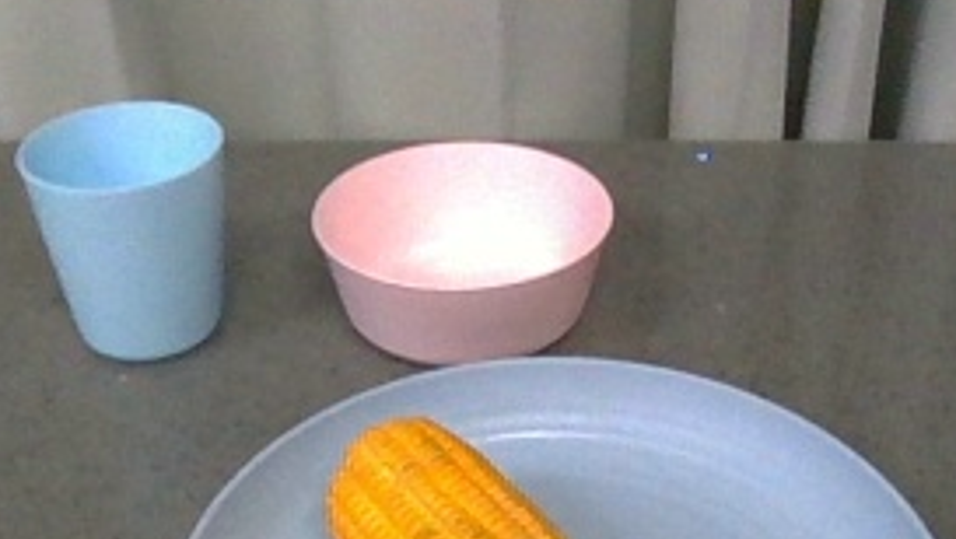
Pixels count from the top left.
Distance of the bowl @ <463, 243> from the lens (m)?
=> 0.601m
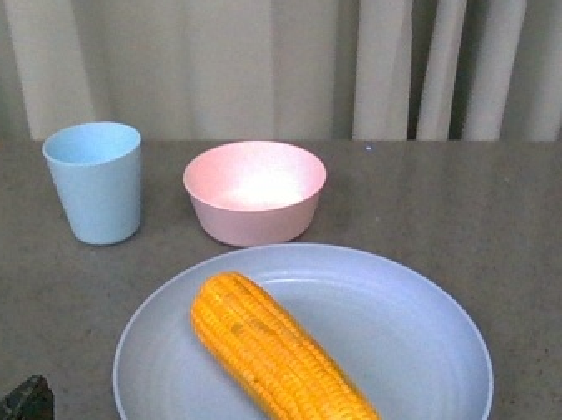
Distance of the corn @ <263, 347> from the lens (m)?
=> 0.380m
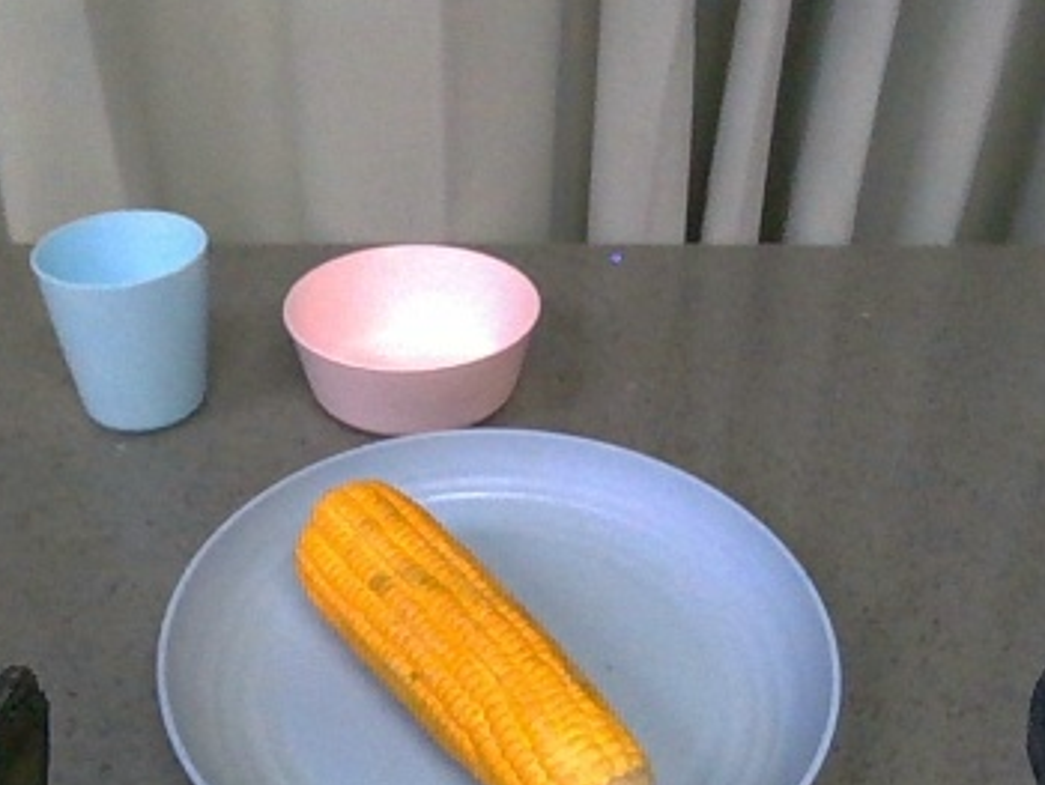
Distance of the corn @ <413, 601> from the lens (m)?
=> 0.385m
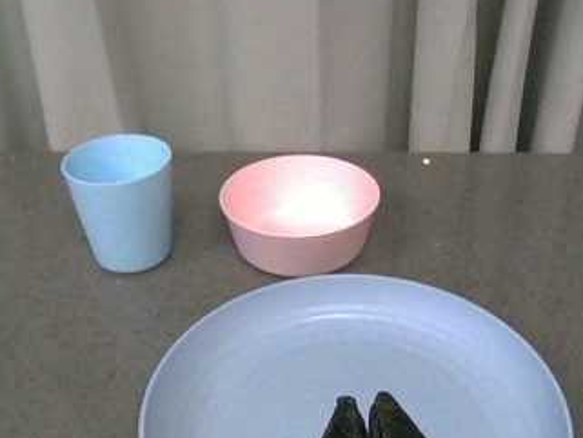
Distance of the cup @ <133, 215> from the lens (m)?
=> 0.498m
